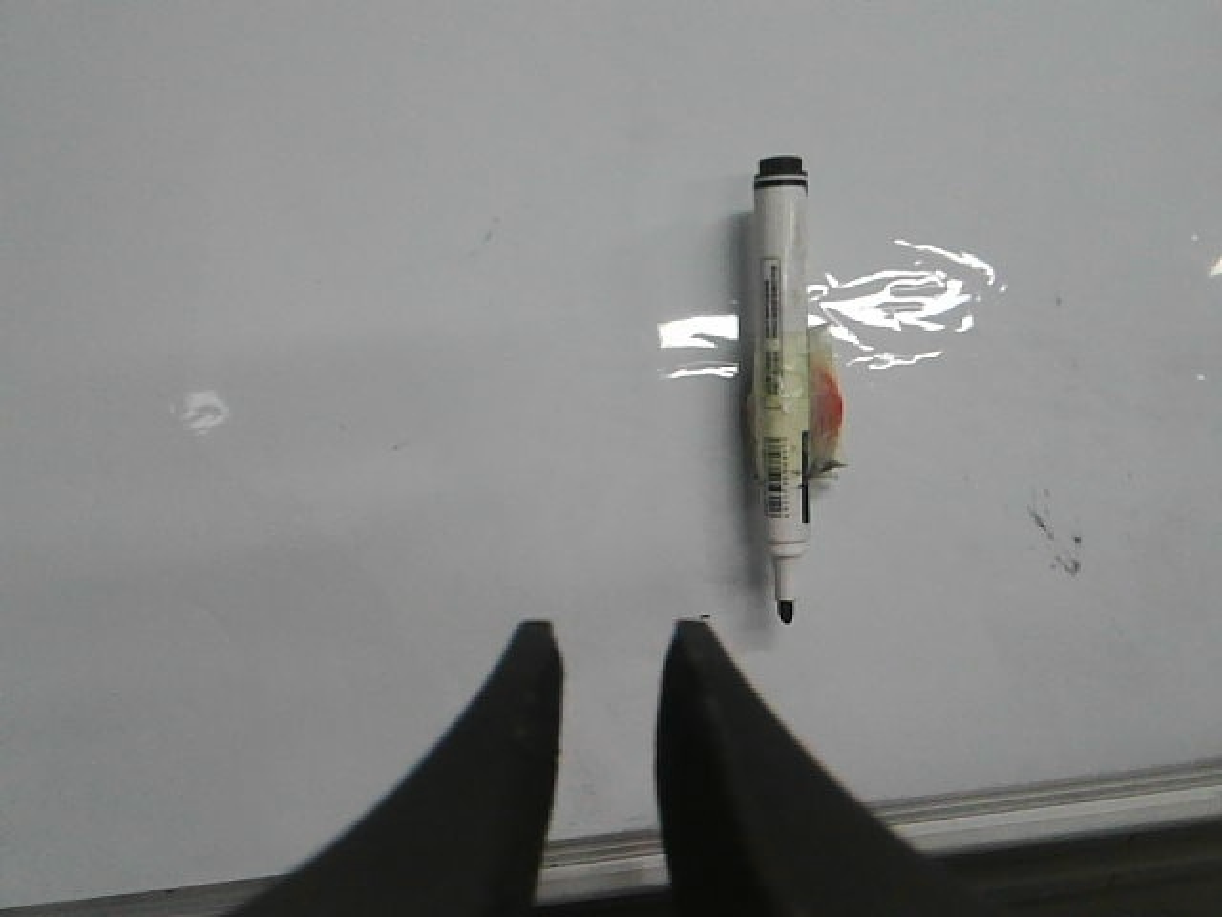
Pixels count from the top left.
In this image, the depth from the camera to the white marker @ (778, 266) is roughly 10.6 inches.
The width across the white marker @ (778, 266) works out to 0.6 inches.
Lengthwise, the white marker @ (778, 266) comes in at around 5.3 inches.
